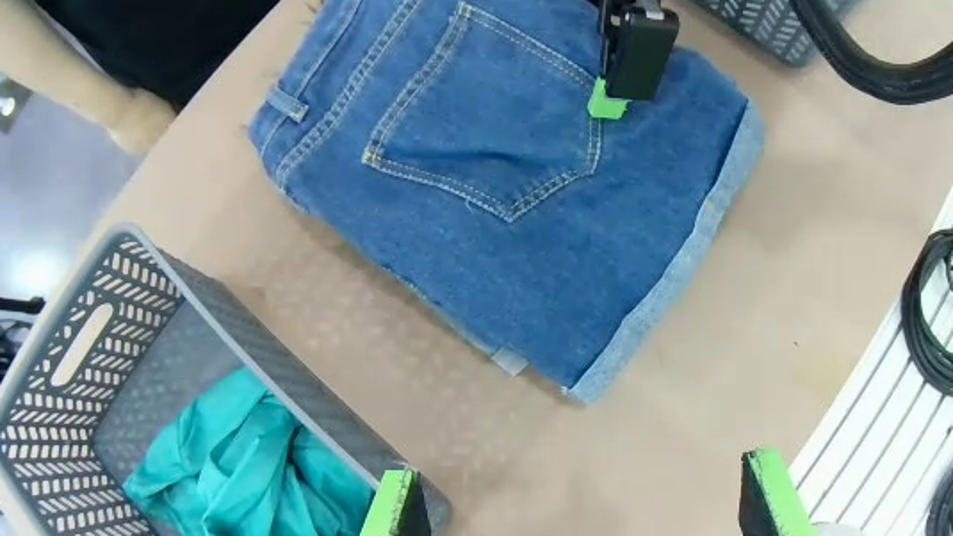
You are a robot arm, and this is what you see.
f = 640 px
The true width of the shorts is 21.5 cm.
